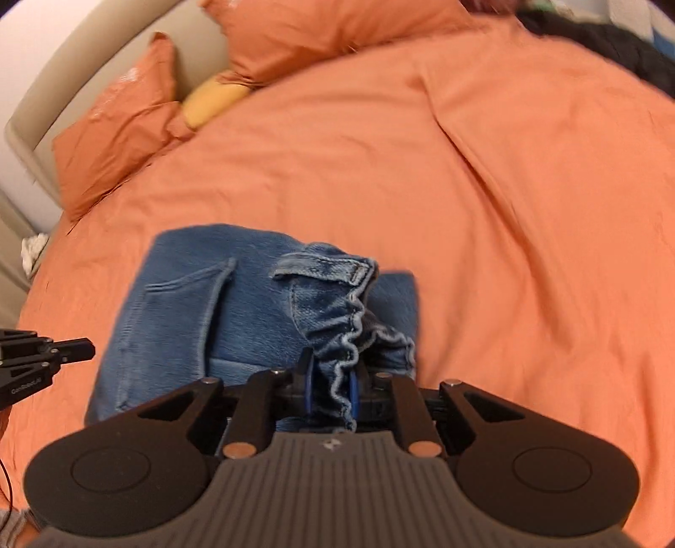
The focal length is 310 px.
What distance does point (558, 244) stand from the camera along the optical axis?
0.711 ft

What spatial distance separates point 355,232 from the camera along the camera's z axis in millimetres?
315

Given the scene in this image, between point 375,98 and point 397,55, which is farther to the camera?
point 397,55

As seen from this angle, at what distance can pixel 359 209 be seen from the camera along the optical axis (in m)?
0.329

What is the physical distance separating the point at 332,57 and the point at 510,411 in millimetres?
820

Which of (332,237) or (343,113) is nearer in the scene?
(332,237)

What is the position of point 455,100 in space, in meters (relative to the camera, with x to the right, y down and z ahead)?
(0.162, -0.251, 0.348)

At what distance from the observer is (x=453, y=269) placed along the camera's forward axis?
0.826 feet

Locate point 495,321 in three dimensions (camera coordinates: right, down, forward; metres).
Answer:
(0.121, 0.028, 0.214)

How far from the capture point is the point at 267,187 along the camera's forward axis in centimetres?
41.7

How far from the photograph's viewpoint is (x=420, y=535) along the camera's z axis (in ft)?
0.117

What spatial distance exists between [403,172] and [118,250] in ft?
1.902

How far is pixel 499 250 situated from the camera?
0.788ft

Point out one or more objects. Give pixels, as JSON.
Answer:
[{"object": "beige headboard", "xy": [50, 105]}]

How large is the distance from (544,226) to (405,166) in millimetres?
171

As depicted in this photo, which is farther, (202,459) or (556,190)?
(556,190)

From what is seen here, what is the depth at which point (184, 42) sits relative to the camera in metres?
0.698

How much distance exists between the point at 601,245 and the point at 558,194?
6.8cm
